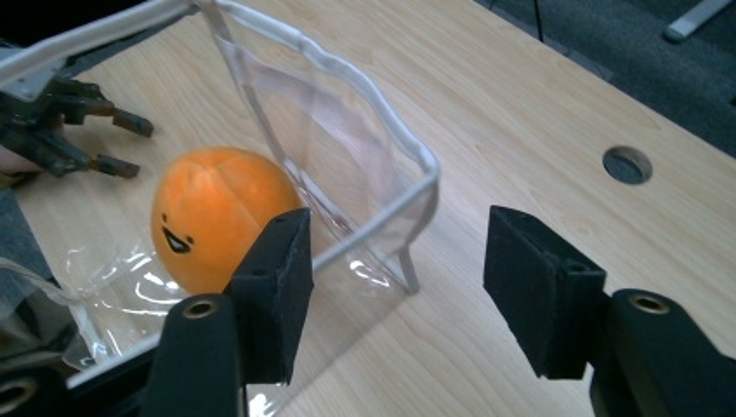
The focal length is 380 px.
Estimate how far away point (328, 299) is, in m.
0.343
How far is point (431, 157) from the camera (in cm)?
16.5
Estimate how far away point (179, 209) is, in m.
0.244
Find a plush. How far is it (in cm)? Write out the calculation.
Pixel: (226, 190)
Endpoints: (163, 262), (261, 156)
Size in the image = √((261 − 163)² + (262 − 156)²) = 144 px
Actual size ≈ 10.0 cm
Distance from the camera = focal length × actual size / size in the image = 380 × 10.0 / 144 = 26.4 cm
